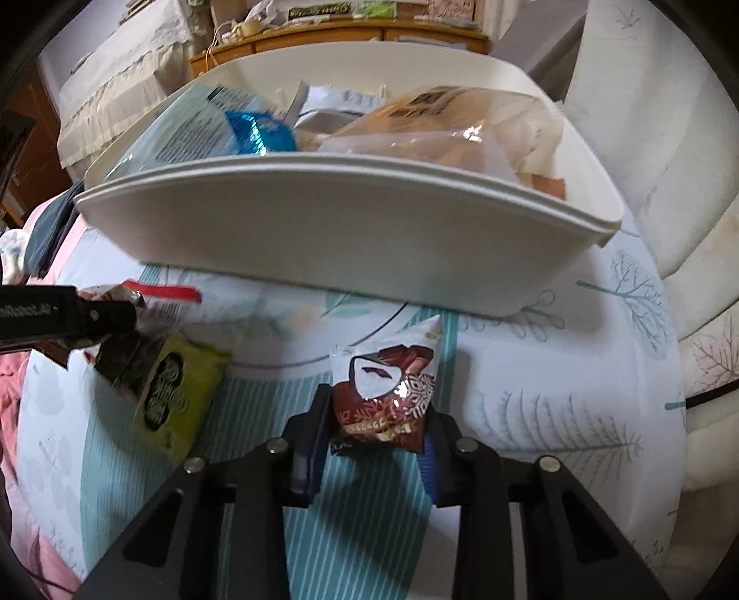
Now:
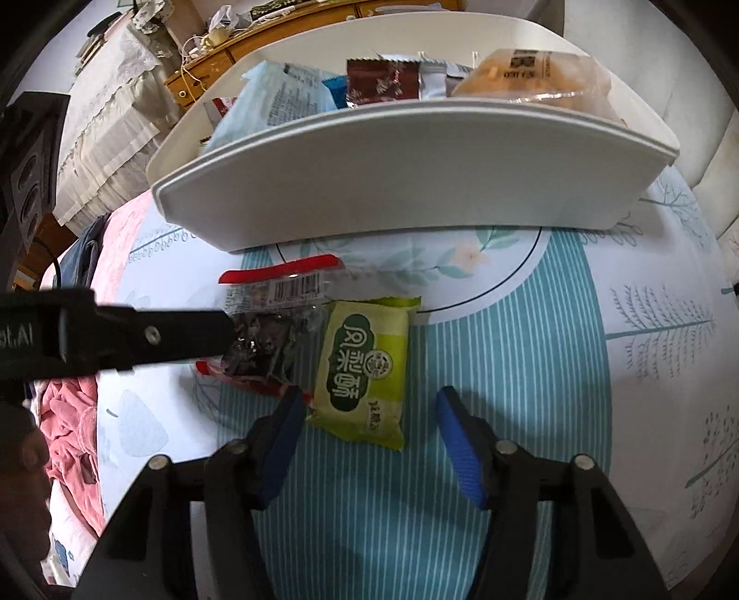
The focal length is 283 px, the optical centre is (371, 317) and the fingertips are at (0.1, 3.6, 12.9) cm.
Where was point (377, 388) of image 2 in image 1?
[173, 421]
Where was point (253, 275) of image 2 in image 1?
[140, 290]
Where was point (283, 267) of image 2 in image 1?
[158, 290]
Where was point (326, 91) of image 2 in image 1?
[229, 126]
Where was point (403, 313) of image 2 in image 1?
[213, 362]
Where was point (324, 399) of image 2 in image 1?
[140, 414]
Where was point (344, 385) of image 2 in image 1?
[154, 409]
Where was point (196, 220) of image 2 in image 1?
[108, 231]
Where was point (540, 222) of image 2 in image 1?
[406, 296]
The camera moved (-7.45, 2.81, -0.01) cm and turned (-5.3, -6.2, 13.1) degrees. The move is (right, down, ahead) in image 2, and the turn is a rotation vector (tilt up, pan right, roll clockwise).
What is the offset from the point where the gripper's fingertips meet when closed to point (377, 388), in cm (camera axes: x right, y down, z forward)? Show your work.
Match in image 1: (173, 421)
Lens distortion: too large to triangulate
Depth ≈ 12.0 cm
Right of the camera = (x - centre x) × depth / focal length = (377 - 371) × 12.0 / 283 = 0.3 cm
Down from the camera = (y - centre y) × depth / focal length = (388 - 317) × 12.0 / 283 = 3.0 cm
From the fingertips = (right, down, depth) - fingertips = (0.3, 3.0, 12.0) - (0.1, 3.6, 12.9) = (0.2, -0.6, -0.9) cm
Between the fingers? yes
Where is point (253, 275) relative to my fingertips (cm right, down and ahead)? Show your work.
Match in image 1: (140, 290)
Lens distortion: too large to triangulate
Depth ≈ 16.8 cm
Right of the camera ≈ -7.5 cm
Down from the camera ≈ -2.7 cm
From the fingertips = (right, down, depth) - fingertips = (-7.5, -2.7, 16.8) - (0.1, 3.6, 12.9) = (-7.6, -6.3, 3.9) cm
Between the fingers? no
